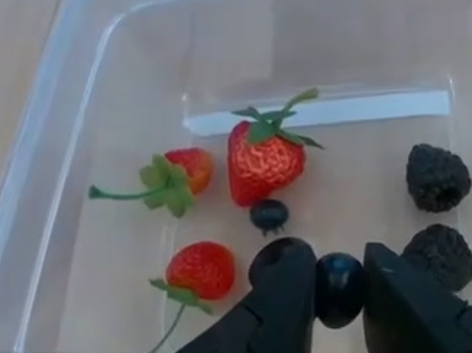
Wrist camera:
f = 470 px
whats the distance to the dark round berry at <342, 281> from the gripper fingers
approximately 14 mm
